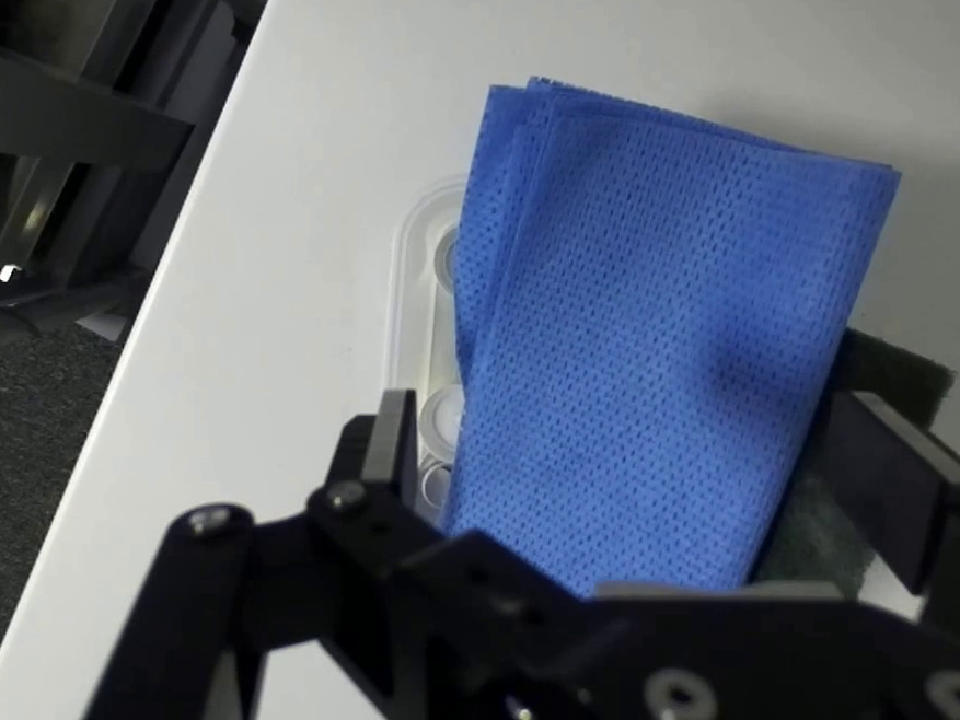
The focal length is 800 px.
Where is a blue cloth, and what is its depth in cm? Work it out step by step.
Location: (668, 236)
Endpoints: (456, 310), (816, 401)
Size in pixels = sqrt((816 - 456)**2 + (401 - 310)**2) = 371 px
Actual size ~ 11.9 cm
Distance from the camera = focal length * actual size / size in pixels = 800 * 11.9 / 371 = 25.7 cm
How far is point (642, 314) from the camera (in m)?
0.254
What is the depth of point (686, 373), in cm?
24.4
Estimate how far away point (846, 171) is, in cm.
20.6
